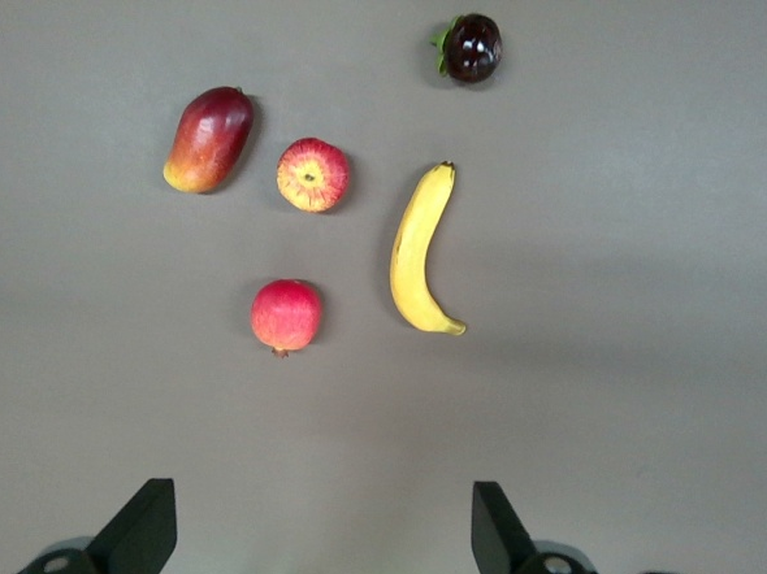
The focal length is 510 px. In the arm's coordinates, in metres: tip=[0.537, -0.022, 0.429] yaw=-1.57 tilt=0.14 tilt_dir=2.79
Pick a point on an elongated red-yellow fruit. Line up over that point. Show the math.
Elongated red-yellow fruit: at (216, 122)
Where the gripper would land: (363, 290)
Error right in the image ≈ -0.142 m
Error up in the image ≈ 0.180 m
Image right, in the arm's axes = (cos(yaw), sin(yaw)) = (cos(-1.57), sin(-1.57)) = (0.001, -1.000)
Image up, in the arm's axes = (-sin(yaw), cos(yaw)) = (1.000, 0.001)
Move = error right × image right + error up × image up = -0.142 × (0.001, -1.000) + 0.180 × (1.000, 0.001) = (0.180, 0.142) m
Goal = tip + move = (0.537, -0.022) + (0.180, 0.142) = (0.717, 0.120) m
Length of the move = √(0.180² + 0.142²) = 0.229 m
Lined up before moving (within 0.02 m)? 0.229 ≥ 0.02, so no
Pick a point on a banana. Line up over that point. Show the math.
Banana: at (416, 301)
Where the gripper would land: (363, 290)
Error right in the image ≈ 0.059 m
Error up in the image ≈ -0.008 m
Image right, in the arm's axes = (cos(yaw), sin(yaw)) = (cos(-1.57), sin(-1.57)) = (0.001, -1.000)
Image up, in the arm's axes = (-sin(yaw), cos(yaw)) = (1.000, 0.001)
Move = error right × image right + error up × image up = 0.059 × (0.001, -1.000) + (-0.008) × (1.000, 0.001) = (-0.008, -0.059) m
Goal = tip + move = (0.537, -0.022) + (-0.008, -0.059) = (0.529, -0.081) m
Length of the move = √((-0.008)² + (-0.059)²) = 0.060 m
Lined up before moving (within 0.02 m)? 0.060 ≥ 0.02, so no
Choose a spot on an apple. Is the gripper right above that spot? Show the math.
Apple: at (312, 172)
Where the gripper would land: (363, 290)
Error right in the image ≈ -0.047 m
Error up in the image ≈ 0.130 m
Image right, in the arm's axes = (cos(yaw), sin(yaw)) = (cos(-1.57), sin(-1.57)) = (0.001, -1.000)
Image up, in the arm's axes = (-sin(yaw), cos(yaw)) = (1.000, 0.001)
Move = error right × image right + error up × image up = -0.047 × (0.001, -1.000) + 0.130 × (1.000, 0.001) = (0.130, 0.047) m
Goal = tip + move = (0.537, -0.022) + (0.130, 0.047) = (0.667, 0.025) m
Length of the move = √(0.130² + 0.047²) = 0.138 m
Lined up (within 0.02 m)? 0.138 ≥ 0.02, so no
